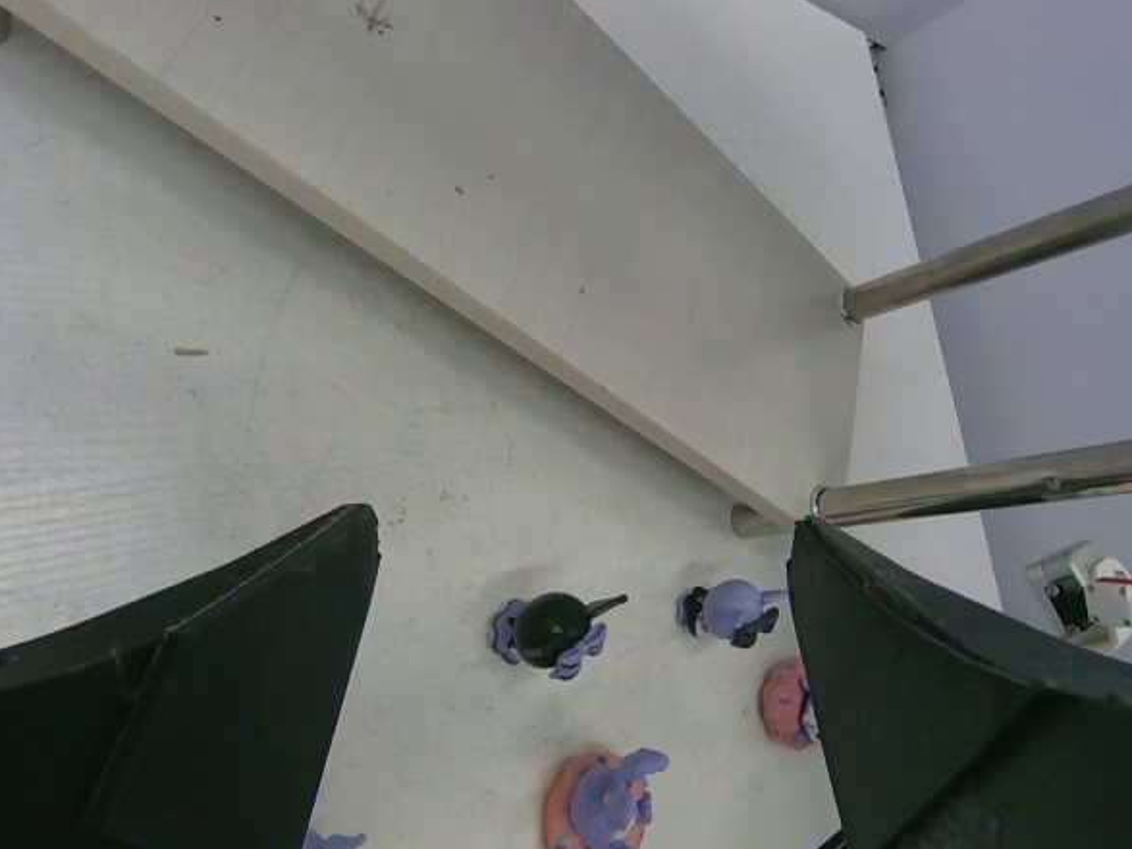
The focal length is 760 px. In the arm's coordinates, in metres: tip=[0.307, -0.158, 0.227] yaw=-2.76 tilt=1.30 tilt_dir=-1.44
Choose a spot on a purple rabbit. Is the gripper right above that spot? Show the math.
Purple rabbit: at (606, 809)
Going straight down, the gripper lands at: (244, 604)
Gap right in the picture ≈ 0.153 m
Gap up in the picture ≈ -0.082 m
Picture right, in the arm's axes = (cos(yaw), sin(yaw)) = (cos(-2.76), sin(-2.76)) = (-0.928, -0.372)
Picture up, in the arm's axes = (-sin(yaw), cos(yaw)) = (0.372, -0.928)
Move = gap right × picture right + gap up × picture up = 0.153 × (-0.928, -0.372) + (-0.082) × (0.372, -0.928) = (-0.172, 0.019) m
New position = tip + move = (0.307, -0.158) + (-0.172, 0.019) = (0.135, -0.139) m
Length of the move = √((-0.172)² + 0.019²) = 0.173 m
Lined up (within 0.02 m)? 0.173 ≥ 0.02, so no
